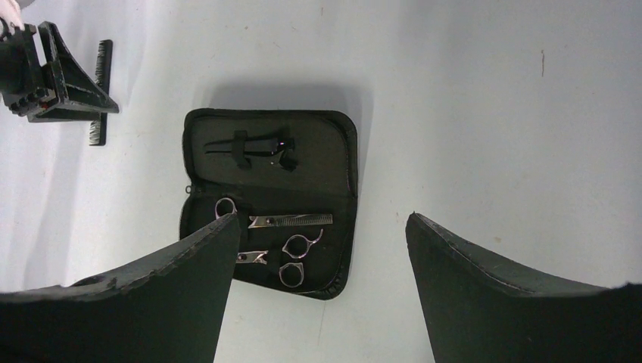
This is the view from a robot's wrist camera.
<question>Looking at this frame, should the TCP go left to align with the scissors near (x=246, y=257)?</question>
<answer>yes</answer>
<question>Tell me whether the large black rectangular zip pouch is left or right of the end effector.</question>
<answer>left</answer>
<question>What distance along the pointing axis separates the jaws from the scissors near (x=246, y=257) (inches)?</question>
<answer>~3.2 inches</answer>
<question>How far does the camera sit from the large black rectangular zip pouch (inches)?</question>
<answer>~14.4 inches</answer>
